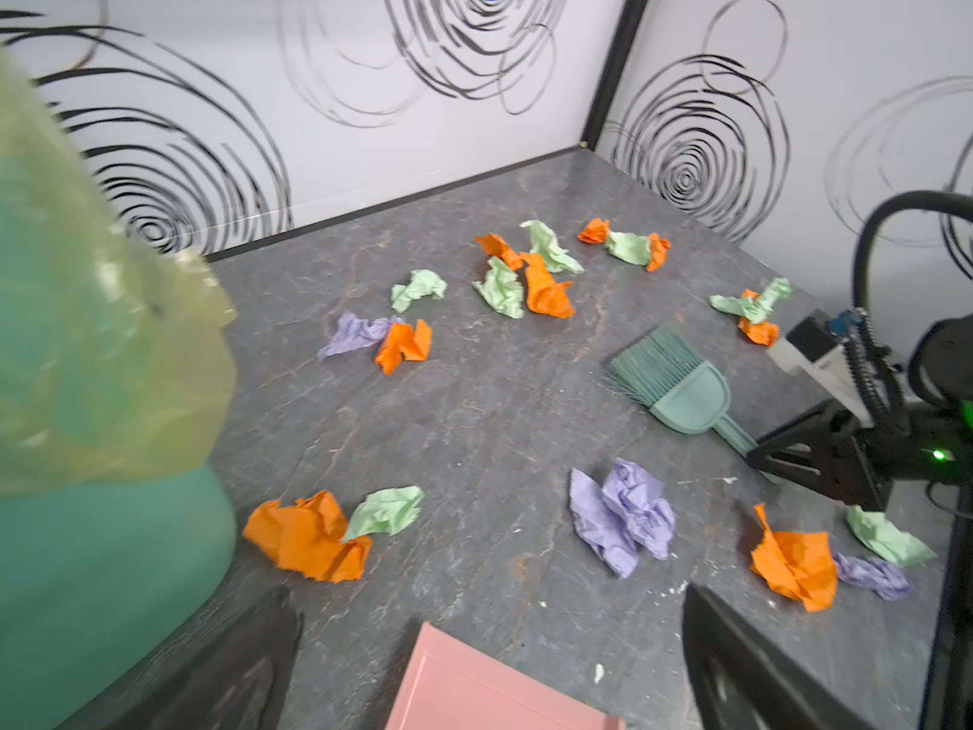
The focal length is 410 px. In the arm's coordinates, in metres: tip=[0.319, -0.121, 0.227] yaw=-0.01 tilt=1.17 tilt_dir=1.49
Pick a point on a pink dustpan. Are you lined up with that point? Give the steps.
Pink dustpan: at (460, 690)
Where the gripper would land if lowered vertically: (430, 692)
Offset right in the image ≈ 0.020 m
Offset up in the image ≈ 0.001 m
Image right, in the arm's axes = (cos(yaw), sin(yaw)) = (cos(-0.01), sin(-0.01)) = (1.000, -0.010)
Image up, in the arm's axes = (-sin(yaw), cos(yaw)) = (0.010, 1.000)
Move = offset right · image right + offset up · image up = 0.020 · (1.000, -0.010) + 0.001 · (0.010, 1.000) = (0.020, 0.001) m
Target = tip + move = (0.319, -0.121) + (0.020, 0.001) = (0.339, -0.120) m
Distance to move = √(0.020² + 0.001²) = 0.02002 m
Lined up (within 0.02 m)? 0.02002 ≥ 0.02, so no
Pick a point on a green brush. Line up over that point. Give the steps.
Green brush: at (659, 373)
Where the gripper would land if lowered vertically: (430, 692)
Offset right in the image ≈ 0.240 m
Offset up in the image ≈ 0.280 m
Image right, in the arm's axes = (cos(yaw), sin(yaw)) = (cos(-0.01), sin(-0.01)) = (1.000, -0.010)
Image up, in the arm's axes = (-sin(yaw), cos(yaw)) = (0.010, 1.000)
Move = offset right · image right + offset up · image up = 0.240 · (1.000, -0.010) + 0.280 · (0.010, 1.000) = (0.243, 0.278) m
Target = tip + move = (0.319, -0.121) + (0.243, 0.278) = (0.562, 0.157) m
Distance to move = √(0.243² + 0.278²) = 0.369 m
Lined up to begin with (within 0.02 m)? 0.369 ≥ 0.02, so no
